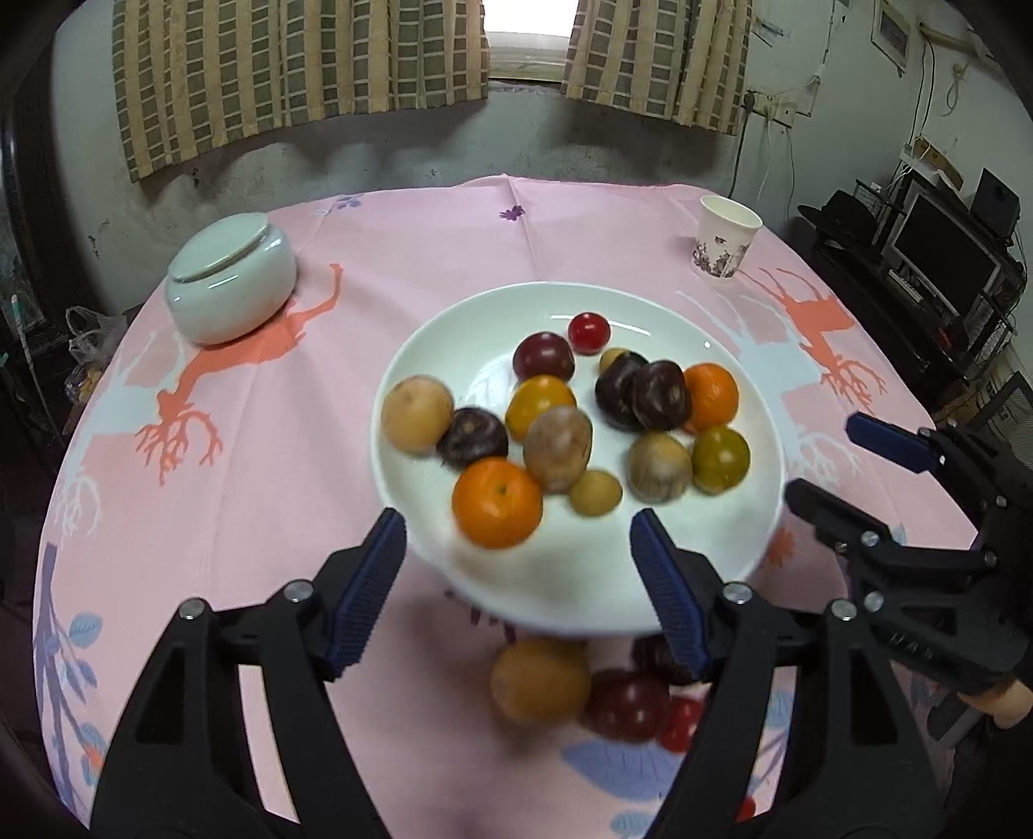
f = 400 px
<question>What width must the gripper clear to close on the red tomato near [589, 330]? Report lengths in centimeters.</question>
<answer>~3.1 cm</answer>
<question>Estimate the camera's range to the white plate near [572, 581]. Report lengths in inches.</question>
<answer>~7.4 in</answer>
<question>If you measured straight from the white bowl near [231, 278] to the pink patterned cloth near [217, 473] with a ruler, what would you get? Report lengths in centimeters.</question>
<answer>~16.2 cm</answer>
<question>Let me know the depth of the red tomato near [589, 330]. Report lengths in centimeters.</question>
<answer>~27.9 cm</answer>
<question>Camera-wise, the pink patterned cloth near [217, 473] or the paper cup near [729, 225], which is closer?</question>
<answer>the pink patterned cloth</answer>
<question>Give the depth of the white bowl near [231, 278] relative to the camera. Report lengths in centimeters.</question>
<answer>~25.4 cm</answer>
